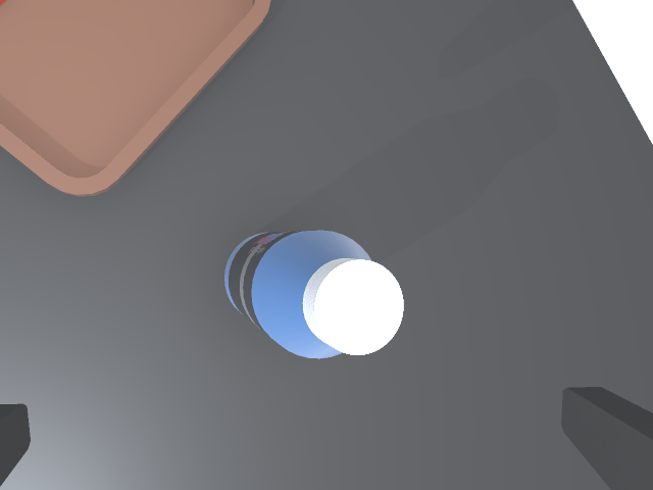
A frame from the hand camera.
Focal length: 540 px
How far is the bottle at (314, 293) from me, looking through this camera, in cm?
Maybe 17 centimeters.

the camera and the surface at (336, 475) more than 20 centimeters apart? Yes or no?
Yes

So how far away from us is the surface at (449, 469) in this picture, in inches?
Its depth is about 13 inches.

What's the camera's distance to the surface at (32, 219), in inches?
10 inches from the camera.

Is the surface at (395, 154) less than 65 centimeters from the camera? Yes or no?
Yes

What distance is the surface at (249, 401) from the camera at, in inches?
Roughly 12 inches from the viewpoint.

